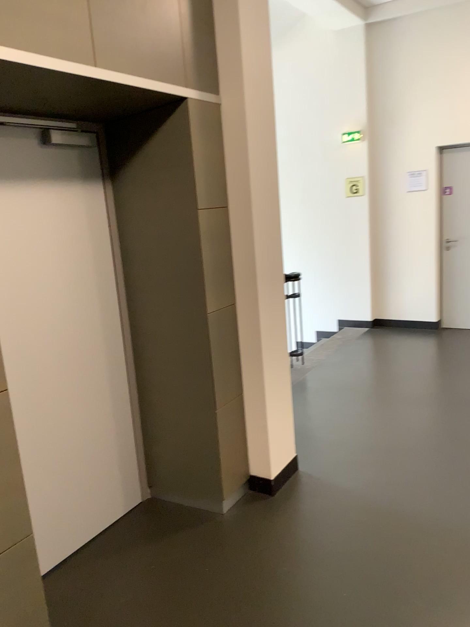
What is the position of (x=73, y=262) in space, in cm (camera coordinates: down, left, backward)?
(-21, 75, -244)

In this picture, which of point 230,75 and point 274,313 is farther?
point 274,313

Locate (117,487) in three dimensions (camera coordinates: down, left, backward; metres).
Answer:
(0.96, 0.62, -2.75)

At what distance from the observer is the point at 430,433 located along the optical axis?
11.2ft

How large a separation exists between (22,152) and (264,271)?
1282 millimetres

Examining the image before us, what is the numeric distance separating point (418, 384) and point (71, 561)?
2.97 meters

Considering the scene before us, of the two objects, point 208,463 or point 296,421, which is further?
point 296,421

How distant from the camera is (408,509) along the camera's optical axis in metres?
2.64

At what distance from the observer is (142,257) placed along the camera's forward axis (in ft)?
8.74

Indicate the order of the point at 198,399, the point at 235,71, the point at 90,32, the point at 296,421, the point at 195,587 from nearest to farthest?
the point at 90,32
the point at 195,587
the point at 235,71
the point at 198,399
the point at 296,421

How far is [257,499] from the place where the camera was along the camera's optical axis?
284 centimetres

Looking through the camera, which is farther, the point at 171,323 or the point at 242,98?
the point at 171,323

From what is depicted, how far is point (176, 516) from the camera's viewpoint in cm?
275

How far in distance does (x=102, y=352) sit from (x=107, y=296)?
0.94 ft

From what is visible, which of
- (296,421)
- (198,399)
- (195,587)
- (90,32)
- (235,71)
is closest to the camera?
(90,32)

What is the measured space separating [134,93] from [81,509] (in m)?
1.94

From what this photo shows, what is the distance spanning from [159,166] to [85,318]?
2.67 feet

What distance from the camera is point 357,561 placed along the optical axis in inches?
90.5

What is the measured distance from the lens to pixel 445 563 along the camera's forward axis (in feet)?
7.36

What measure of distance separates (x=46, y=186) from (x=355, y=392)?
2.94 meters

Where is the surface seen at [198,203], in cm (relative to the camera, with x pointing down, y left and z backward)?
(-49, 17, -247)

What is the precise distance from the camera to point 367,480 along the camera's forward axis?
9.65 ft

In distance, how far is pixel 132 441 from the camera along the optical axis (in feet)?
9.31
